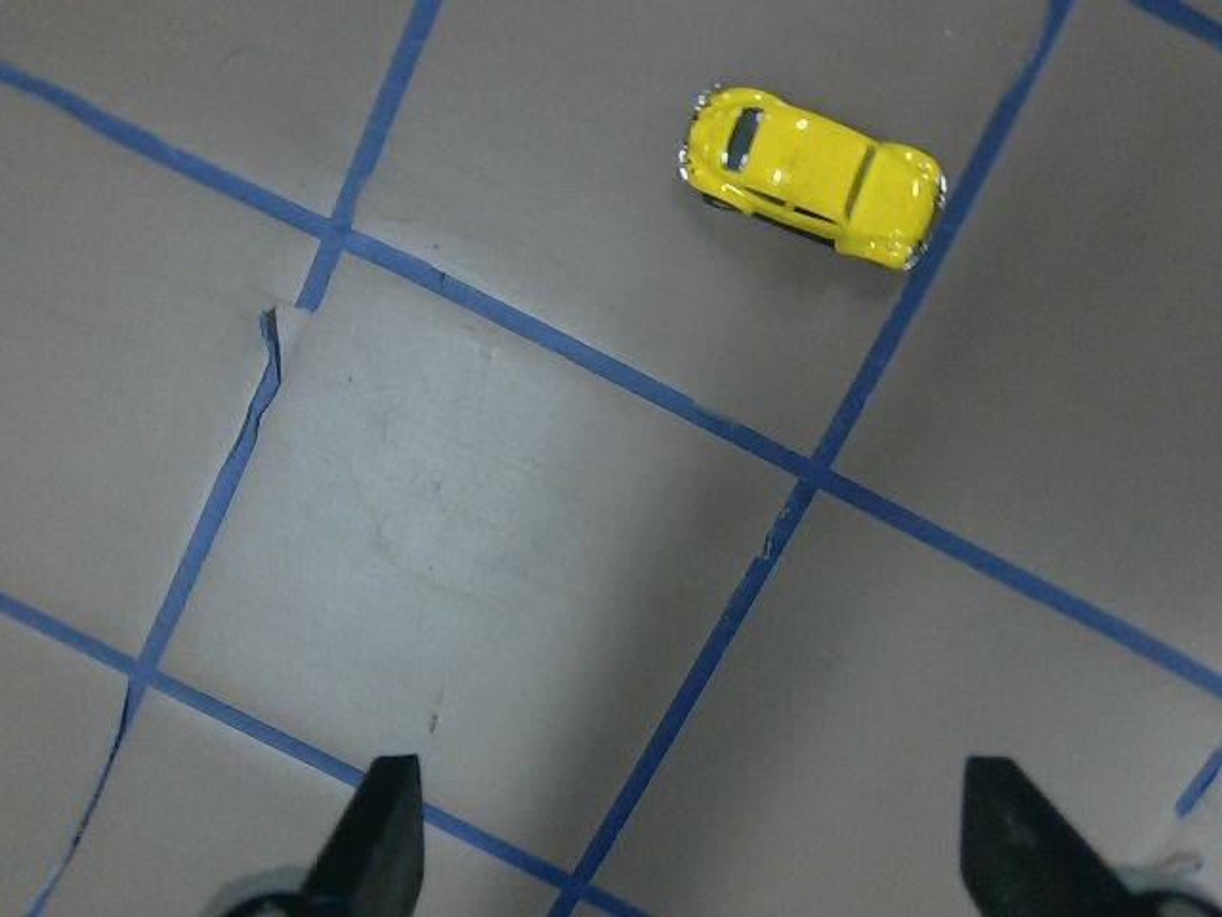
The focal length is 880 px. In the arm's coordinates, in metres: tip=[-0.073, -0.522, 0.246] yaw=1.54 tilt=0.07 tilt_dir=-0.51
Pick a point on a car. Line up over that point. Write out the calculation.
Car: at (760, 157)
Spot straight below the gripper: (659, 497)
Offset right in the picture ≈ 0.041 m
Offset up in the picture ≈ 0.146 m
Picture right, in the arm's axes = (cos(yaw), sin(yaw)) = (cos(1.54), sin(1.54)) = (0.031, 1.000)
Picture up, in the arm's axes = (-sin(yaw), cos(yaw)) = (-1.000, 0.031)
Move = offset right · picture right + offset up · picture up = 0.041 · (0.031, 1.000) + 0.146 · (-1.000, 0.031) = (-0.145, 0.046) m
New position = tip + move = (-0.073, -0.522) + (-0.145, 0.046) = (-0.218, -0.476) m
Length of the move = √((-0.145)² + 0.046²) = 0.152 m
Lined up already (within 0.02 m)? 0.152 ≥ 0.02, so no
